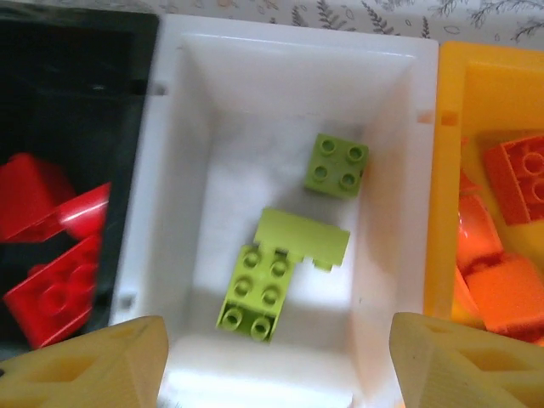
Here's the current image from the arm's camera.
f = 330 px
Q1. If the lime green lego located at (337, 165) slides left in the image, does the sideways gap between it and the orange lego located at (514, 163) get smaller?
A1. No.

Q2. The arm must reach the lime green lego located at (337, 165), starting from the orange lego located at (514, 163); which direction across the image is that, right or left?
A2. Left.

